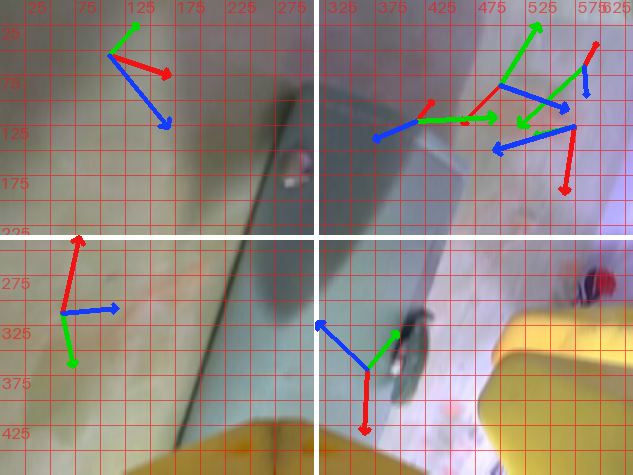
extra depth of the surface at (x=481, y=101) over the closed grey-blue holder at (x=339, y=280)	10cm.
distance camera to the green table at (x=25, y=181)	7cm.
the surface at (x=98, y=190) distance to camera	8cm.
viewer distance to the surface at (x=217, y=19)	9cm.
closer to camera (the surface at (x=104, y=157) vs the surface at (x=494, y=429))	The surface at (x=104, y=157).
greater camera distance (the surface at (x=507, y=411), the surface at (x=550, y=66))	The surface at (x=550, y=66).
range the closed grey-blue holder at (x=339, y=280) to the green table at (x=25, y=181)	6cm.
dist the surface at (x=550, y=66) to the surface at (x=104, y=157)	24cm.
